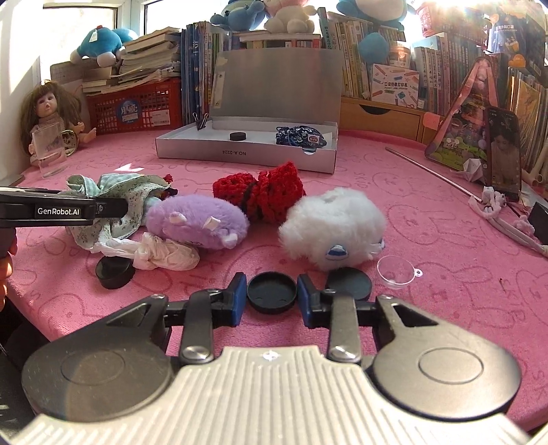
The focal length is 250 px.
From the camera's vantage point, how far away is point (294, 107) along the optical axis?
1.776 feet

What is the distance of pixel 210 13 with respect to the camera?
0.65 m

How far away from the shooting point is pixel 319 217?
0.590 feet

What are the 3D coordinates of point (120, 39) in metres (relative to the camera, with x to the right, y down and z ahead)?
(-0.480, -0.567, 0.556)

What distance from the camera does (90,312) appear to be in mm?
139

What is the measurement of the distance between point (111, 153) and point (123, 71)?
322mm

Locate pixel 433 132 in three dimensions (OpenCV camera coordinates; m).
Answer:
(0.390, -0.205, 0.498)

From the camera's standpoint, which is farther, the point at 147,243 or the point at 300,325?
the point at 147,243

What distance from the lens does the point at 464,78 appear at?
440mm

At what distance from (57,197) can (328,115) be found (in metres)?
0.52

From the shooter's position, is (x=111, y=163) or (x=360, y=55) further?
(x=360, y=55)

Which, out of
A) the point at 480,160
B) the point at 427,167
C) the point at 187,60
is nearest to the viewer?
the point at 480,160

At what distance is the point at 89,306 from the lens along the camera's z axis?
0.14 meters

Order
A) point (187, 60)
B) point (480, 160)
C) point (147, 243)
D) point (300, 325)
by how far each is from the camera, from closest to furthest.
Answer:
point (300, 325) < point (147, 243) < point (480, 160) < point (187, 60)

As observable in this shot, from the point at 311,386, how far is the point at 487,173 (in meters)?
0.47

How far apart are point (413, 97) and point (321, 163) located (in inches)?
14.57

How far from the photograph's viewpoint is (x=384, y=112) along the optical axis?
20.52 inches

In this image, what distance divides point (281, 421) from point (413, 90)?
25.56 inches

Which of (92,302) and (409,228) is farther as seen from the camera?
(409,228)

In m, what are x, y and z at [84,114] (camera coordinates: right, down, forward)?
(-0.608, -0.336, 0.612)

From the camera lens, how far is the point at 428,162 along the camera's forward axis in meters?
0.43

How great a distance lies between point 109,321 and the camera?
6.5cm

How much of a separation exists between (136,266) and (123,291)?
0.073ft
